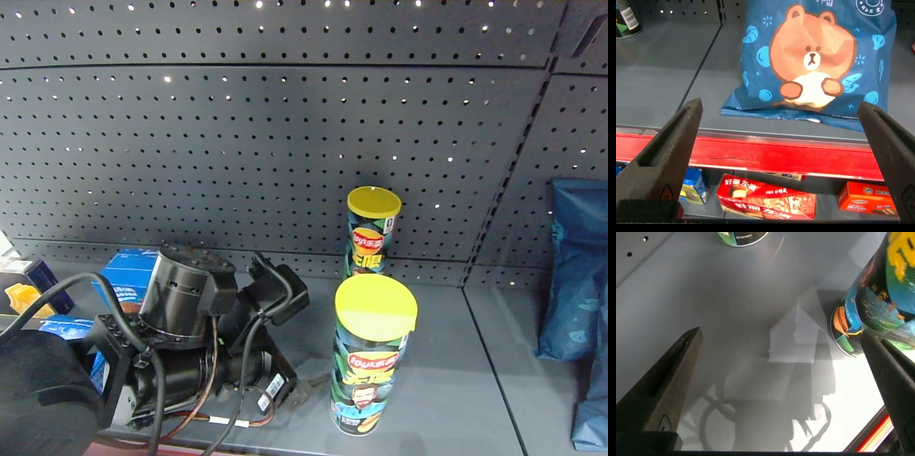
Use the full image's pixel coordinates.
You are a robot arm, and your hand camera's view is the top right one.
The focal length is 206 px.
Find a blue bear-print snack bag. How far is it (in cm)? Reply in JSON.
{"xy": [817, 56], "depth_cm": 17.4}
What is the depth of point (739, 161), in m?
0.23
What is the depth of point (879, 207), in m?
0.47
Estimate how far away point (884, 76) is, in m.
0.20
